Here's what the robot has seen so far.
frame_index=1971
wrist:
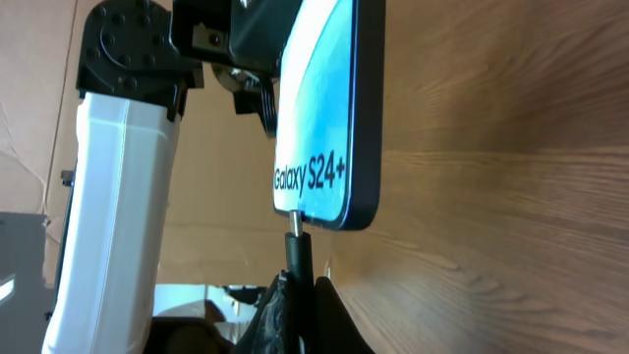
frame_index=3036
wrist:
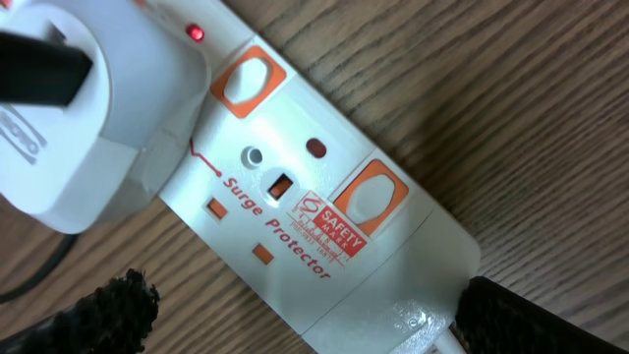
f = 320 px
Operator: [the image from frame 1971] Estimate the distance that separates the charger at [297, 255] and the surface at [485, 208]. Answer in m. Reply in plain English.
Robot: I'd say 0.401m.
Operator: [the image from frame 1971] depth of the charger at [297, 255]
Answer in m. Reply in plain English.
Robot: It's about 0.091m away.
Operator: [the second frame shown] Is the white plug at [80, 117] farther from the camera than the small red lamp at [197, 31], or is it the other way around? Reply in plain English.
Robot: The small red lamp, I'd say.
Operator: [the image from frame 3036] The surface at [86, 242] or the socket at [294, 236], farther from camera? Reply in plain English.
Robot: It would be the surface at [86, 242].
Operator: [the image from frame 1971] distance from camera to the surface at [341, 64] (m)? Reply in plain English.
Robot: About 0.074m.
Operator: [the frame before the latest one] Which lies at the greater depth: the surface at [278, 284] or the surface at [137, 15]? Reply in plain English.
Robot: The surface at [137, 15] is more distant.
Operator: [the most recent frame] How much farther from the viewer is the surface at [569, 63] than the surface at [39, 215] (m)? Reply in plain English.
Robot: It's 0.020m deeper.
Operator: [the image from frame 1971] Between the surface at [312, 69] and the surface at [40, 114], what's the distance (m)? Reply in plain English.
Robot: The distance is about 0.836m.
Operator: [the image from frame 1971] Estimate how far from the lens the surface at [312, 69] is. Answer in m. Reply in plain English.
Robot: Approximately 0.095m.
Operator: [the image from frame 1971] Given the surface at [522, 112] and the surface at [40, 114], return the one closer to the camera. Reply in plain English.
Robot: The nearer one is the surface at [522, 112].
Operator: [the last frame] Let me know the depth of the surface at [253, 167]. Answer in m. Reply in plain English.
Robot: About 0.104m.
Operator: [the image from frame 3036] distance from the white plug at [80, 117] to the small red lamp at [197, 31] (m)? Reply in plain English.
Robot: Around 0.046m, point to point.
